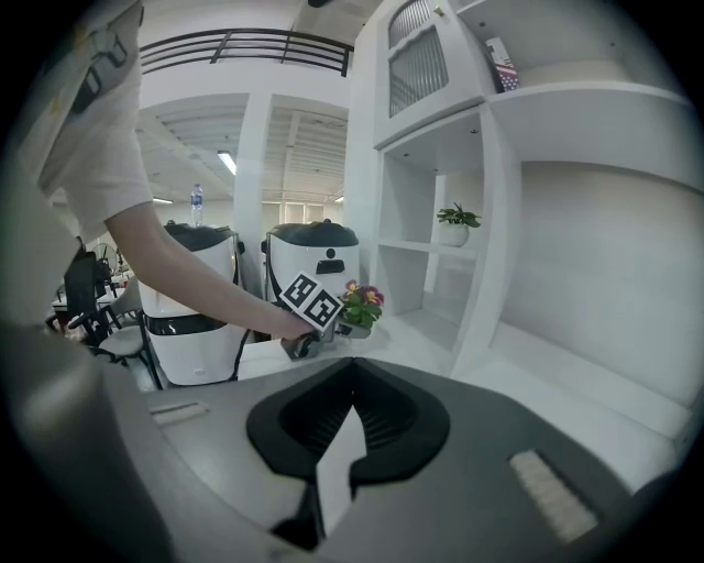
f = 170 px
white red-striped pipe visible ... No.
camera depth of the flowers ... 35.7 centimeters.
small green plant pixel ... <453, 219>
